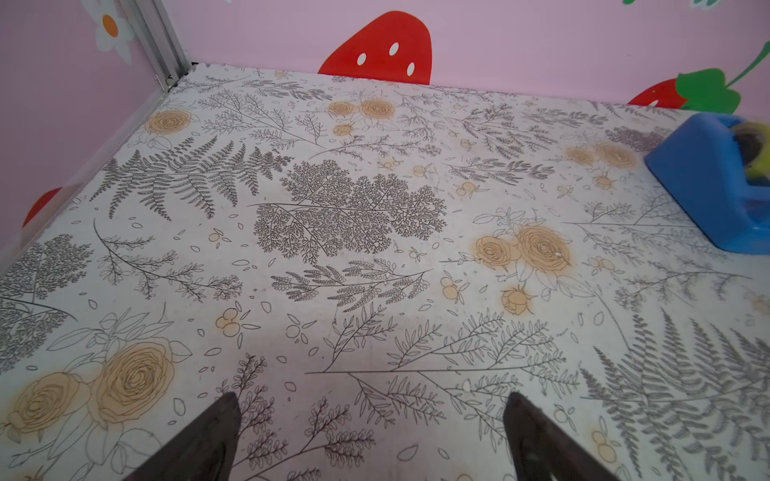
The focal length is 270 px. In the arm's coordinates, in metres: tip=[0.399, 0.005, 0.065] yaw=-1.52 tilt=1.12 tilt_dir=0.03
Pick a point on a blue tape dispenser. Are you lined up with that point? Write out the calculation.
Blue tape dispenser: at (694, 147)
Going straight down, the gripper lands at: (372, 422)
Gap right in the picture ≈ 0.277 m
Gap up in the picture ≈ 0.187 m
Picture right, in the arm's axes = (cos(yaw), sin(yaw)) = (cos(-1.52), sin(-1.52)) = (0.051, -0.999)
Picture up, in the arm's axes = (-sin(yaw), cos(yaw)) = (0.999, 0.051)
Move = gap right * picture right + gap up * picture up = 0.277 * (0.051, -0.999) + 0.187 * (0.999, 0.051) = (0.201, -0.267) m
New position = tip + move = (0.399, 0.005) + (0.201, -0.267) = (0.600, -0.262) m
Distance to move = sqrt(0.201^2 + (-0.267)^2) = 0.334 m
Lined up (within 0.02 m)? 0.334 >= 0.02, so no
